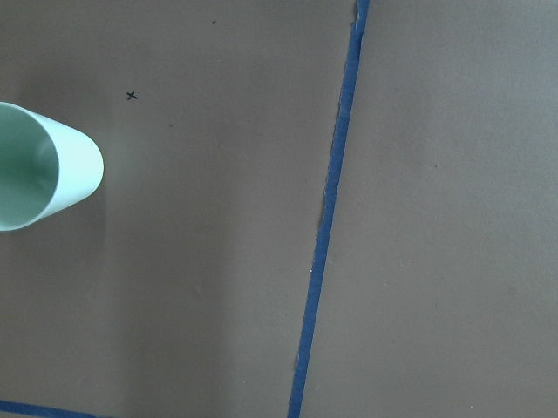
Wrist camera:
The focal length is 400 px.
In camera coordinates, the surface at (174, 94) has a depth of 31.1 cm.
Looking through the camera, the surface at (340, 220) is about 32.1 cm away.
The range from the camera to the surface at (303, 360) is 33.3 cm.
